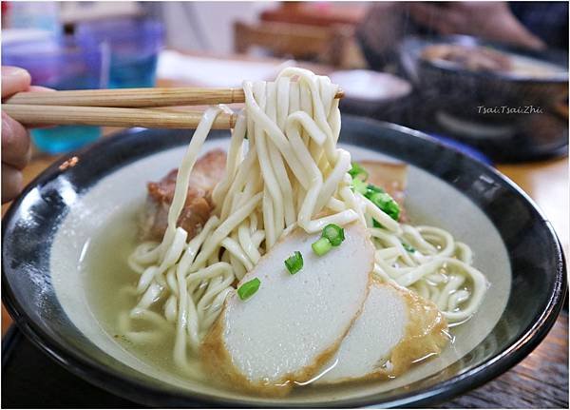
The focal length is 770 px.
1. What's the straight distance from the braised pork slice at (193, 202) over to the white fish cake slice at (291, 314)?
about 6.8 centimeters
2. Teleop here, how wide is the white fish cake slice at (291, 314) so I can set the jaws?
about 3.6 centimeters
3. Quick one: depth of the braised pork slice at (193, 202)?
about 28.5 centimeters
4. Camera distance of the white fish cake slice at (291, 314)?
about 23.9 centimeters
